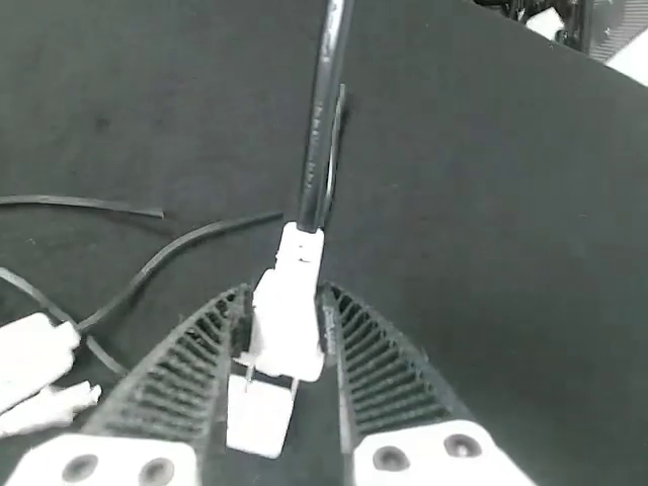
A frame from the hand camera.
| measured distance the surface at (419, 453) to the surface at (43, 259) (centimeters) | 24 |
| camera depth of the surface at (43, 259) (centimeters) | 25 |
| the surface at (625, 210) distance from lens (centimeters) | 31 |
| the surface at (510, 449) depth value (centimeters) | 25 |
| spatial distance the surface at (404, 56) to the surface at (456, 27) (centimeters) | 5 |
